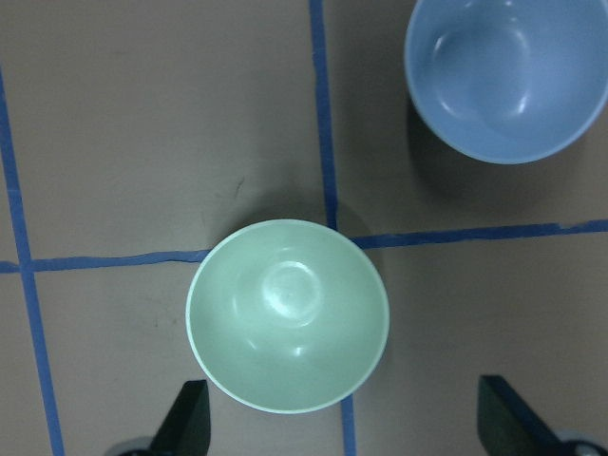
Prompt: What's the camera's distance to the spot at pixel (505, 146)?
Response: 300 mm

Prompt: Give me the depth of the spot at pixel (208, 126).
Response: 329 mm

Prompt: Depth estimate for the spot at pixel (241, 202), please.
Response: 338 mm

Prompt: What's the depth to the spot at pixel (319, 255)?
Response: 331 mm

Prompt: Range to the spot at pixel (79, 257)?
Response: 342 mm

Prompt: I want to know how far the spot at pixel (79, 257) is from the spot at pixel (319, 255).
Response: 187 mm

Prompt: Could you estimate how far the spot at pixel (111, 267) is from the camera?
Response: 344 mm

